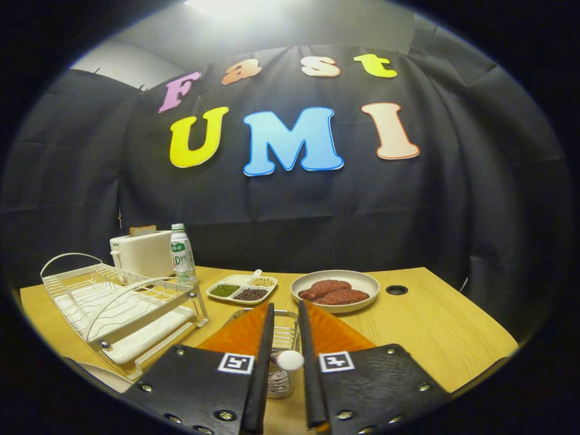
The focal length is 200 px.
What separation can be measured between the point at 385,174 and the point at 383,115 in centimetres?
28.8

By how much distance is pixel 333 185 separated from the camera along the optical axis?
0.655 meters

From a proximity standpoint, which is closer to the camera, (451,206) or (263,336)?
(263,336)

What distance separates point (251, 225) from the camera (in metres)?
0.694

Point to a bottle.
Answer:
(181, 254)

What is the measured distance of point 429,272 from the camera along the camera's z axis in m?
0.475

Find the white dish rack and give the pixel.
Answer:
(120, 301)

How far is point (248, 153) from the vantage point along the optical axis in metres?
0.692

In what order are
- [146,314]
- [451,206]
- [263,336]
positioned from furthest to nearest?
[451,206]
[146,314]
[263,336]

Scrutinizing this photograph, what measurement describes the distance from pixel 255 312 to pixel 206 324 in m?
0.261

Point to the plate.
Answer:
[99,374]

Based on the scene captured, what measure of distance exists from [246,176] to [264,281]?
0.426 m

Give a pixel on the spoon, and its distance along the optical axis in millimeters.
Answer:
(290,359), 72 millimeters

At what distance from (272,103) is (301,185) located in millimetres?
423

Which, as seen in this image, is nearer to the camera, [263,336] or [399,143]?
[263,336]

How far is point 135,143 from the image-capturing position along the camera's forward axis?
0.773m

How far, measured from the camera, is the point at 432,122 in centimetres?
56.5

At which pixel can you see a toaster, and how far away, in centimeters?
(142,252), 41.8 centimeters

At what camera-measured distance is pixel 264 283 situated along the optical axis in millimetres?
491

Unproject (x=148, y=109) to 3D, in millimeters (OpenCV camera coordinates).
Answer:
(-840, -762, 774)

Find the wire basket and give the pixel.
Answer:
[289,331]

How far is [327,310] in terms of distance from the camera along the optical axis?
32.4cm

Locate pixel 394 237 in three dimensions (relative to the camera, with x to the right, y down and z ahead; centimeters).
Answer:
(36.4, 7.8, 62.1)
